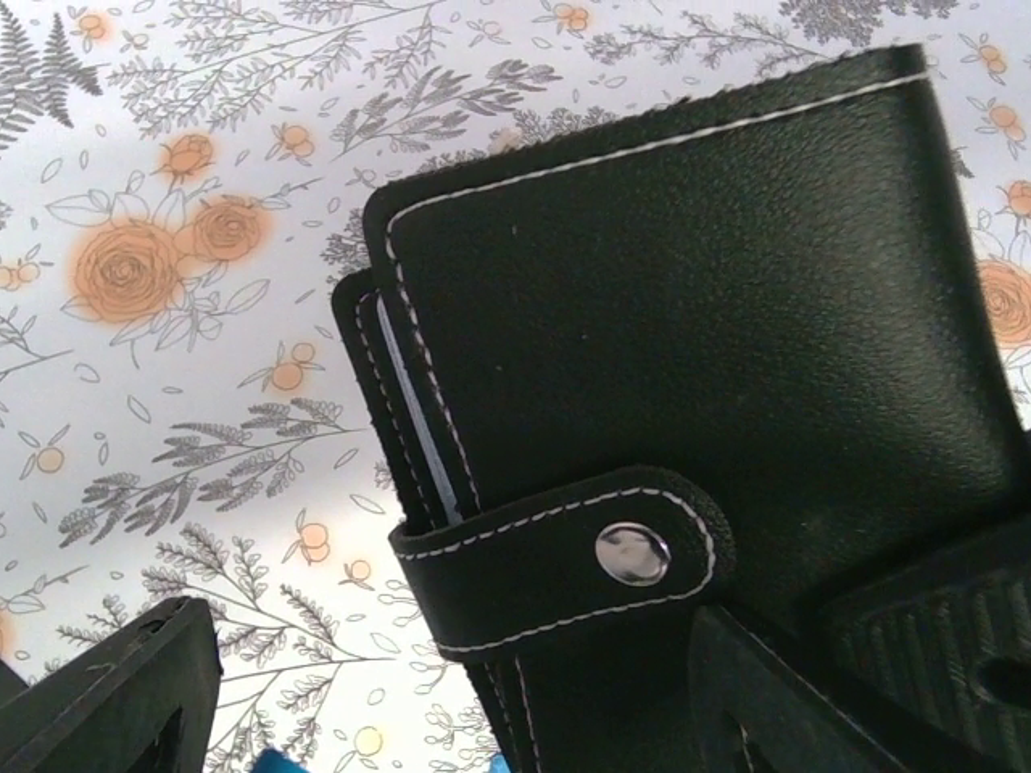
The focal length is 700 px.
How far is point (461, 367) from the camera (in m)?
0.089
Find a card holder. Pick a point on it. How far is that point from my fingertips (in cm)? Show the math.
Where the fingertips would meet: pixel (457, 636), depth ≈ 9.5 cm
Card holder: pixel (661, 314), depth ≈ 8.1 cm
Forward = object depth - fingertip depth = 8.1 - 9.5 = -1.4 cm
Right of the fingertips ≈ 2.3 cm
Down from the fingertips ≈ -4.2 cm
Total distance = √(forward² + right² + down²) = √((-1.4)² + 2.3² + (-4.2)²) = 5.0 cm
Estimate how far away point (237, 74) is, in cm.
30.4
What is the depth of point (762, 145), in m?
0.072
